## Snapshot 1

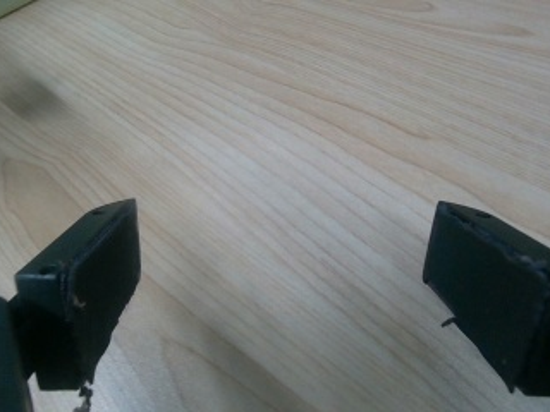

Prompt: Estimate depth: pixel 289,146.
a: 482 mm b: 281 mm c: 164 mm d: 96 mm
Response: c

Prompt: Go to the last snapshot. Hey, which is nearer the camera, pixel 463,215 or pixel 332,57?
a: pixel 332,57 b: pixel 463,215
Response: b

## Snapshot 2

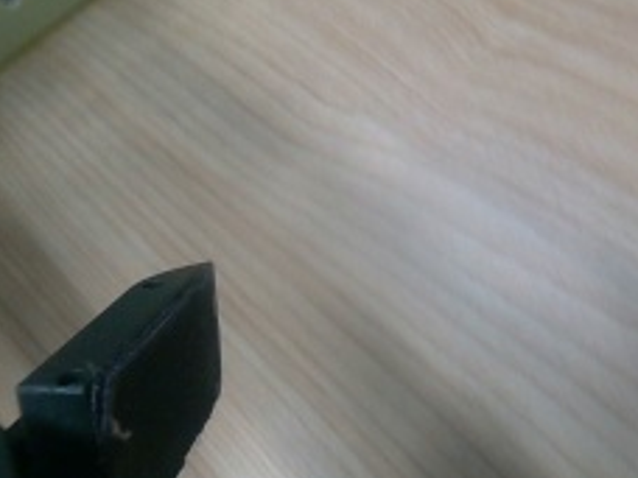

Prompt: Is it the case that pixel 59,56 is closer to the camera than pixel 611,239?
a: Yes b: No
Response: b

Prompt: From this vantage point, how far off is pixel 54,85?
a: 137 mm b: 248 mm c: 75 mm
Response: b

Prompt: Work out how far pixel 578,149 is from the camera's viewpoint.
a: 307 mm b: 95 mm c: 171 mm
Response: c

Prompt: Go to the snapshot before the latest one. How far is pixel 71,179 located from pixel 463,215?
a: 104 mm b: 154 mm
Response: b

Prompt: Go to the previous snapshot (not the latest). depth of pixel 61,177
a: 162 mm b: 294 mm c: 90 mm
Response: a

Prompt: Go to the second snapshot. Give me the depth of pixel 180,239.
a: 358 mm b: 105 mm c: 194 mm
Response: c

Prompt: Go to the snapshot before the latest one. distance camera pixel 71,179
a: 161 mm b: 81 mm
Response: a

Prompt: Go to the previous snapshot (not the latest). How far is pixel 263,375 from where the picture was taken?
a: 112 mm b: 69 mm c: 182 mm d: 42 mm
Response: a

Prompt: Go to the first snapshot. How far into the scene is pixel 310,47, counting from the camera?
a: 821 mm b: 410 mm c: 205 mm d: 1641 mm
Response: c

